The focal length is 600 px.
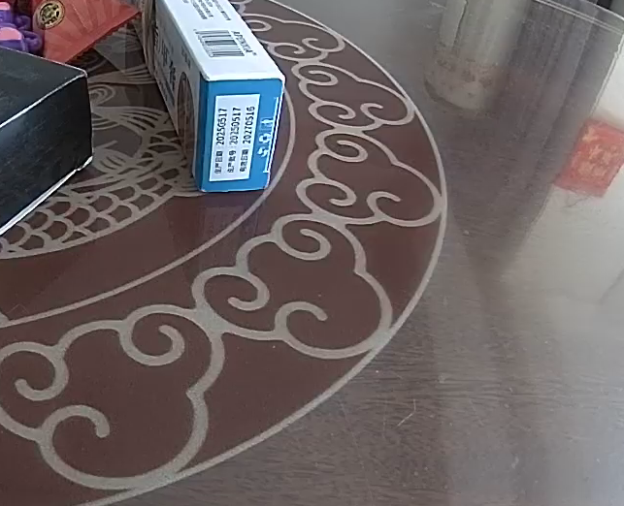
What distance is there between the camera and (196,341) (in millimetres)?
140

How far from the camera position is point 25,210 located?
15.6 centimetres

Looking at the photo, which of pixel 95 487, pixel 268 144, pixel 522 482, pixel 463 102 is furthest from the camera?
pixel 463 102

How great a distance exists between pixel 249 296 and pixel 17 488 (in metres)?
0.075

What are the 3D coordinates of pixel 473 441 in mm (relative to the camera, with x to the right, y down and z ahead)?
(42, 44, 139)

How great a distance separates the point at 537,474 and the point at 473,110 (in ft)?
0.565

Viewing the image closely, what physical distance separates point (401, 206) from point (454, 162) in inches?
1.71

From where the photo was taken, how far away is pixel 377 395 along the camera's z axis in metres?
0.141

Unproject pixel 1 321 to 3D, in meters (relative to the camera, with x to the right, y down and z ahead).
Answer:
(-0.075, 0.016, 0.130)

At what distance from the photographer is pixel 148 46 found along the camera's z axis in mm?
217

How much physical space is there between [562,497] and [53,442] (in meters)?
0.124

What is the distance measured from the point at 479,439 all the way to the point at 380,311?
0.043 metres

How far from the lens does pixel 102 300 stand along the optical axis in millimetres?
142

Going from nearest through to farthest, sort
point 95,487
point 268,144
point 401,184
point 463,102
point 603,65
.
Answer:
point 95,487, point 268,144, point 401,184, point 463,102, point 603,65

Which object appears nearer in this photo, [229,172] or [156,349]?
[156,349]

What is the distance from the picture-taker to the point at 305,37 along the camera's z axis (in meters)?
0.279

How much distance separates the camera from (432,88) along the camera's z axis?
0.267m

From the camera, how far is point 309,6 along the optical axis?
313 mm

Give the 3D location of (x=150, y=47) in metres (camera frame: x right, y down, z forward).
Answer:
(-0.057, -0.079, 0.213)

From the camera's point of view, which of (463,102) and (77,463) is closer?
(77,463)

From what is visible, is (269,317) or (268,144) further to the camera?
(268,144)

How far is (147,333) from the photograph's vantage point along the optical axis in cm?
13.8

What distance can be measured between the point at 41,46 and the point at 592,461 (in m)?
0.240
